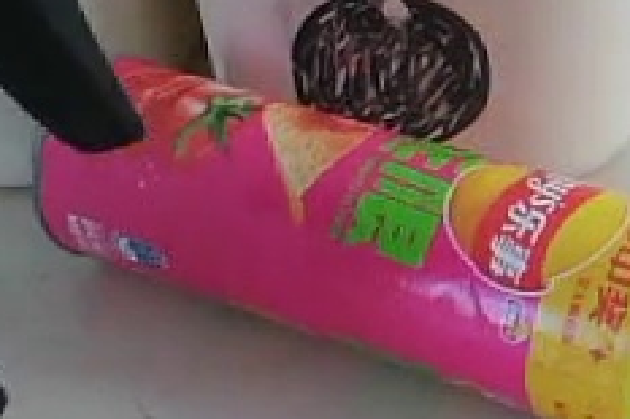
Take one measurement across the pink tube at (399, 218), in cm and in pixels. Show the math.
Real size ~ 6.2 cm
Endpoints: (354, 341), (429, 141)
Size in the image = sqrt((429 - 354)**2 + (341 - 141)**2) = 214 px
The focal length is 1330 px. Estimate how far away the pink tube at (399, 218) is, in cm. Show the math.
Depth = focal length * real size / size in the image = 1330 * 6.2 / 214 = 38.5 cm
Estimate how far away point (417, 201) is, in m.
0.38
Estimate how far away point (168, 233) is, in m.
0.41
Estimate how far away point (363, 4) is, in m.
0.43
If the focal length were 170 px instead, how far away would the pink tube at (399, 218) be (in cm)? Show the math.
Depth = focal length * real size / size in the image = 170 * 6.2 / 214 = 4.9 cm
